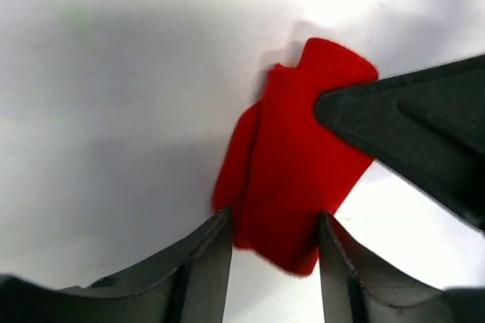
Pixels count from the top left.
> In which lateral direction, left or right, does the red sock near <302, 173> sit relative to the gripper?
I'm going with right.
